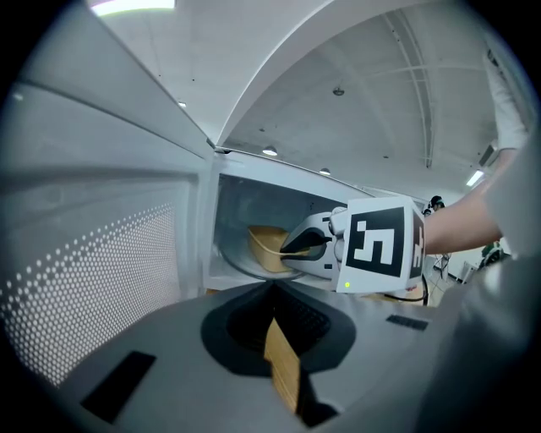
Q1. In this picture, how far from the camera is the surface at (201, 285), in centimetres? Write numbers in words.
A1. eighteen centimetres

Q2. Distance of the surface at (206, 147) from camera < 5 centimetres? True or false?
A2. false

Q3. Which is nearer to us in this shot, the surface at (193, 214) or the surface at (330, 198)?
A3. the surface at (193, 214)

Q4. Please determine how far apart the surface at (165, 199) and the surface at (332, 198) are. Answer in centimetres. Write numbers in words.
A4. twenty-two centimetres

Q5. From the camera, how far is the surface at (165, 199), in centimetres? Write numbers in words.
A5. eight centimetres

